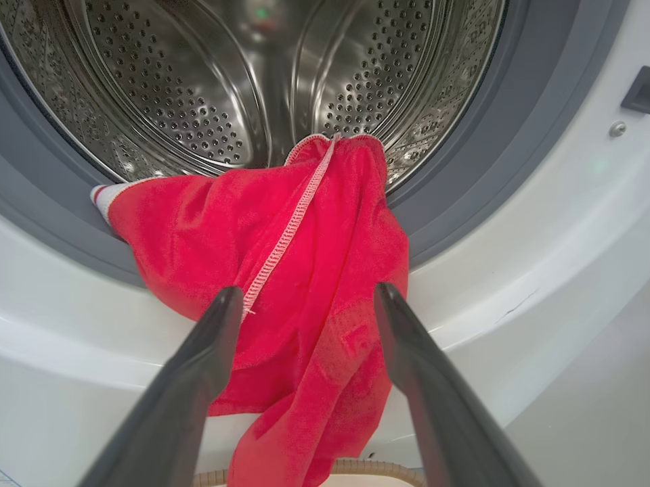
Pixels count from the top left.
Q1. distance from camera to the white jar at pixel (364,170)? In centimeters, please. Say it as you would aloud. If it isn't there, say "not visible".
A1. not visible

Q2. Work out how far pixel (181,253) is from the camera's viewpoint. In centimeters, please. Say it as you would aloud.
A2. twenty-one centimetres

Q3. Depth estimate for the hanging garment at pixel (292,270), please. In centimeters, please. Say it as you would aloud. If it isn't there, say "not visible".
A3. twenty centimetres

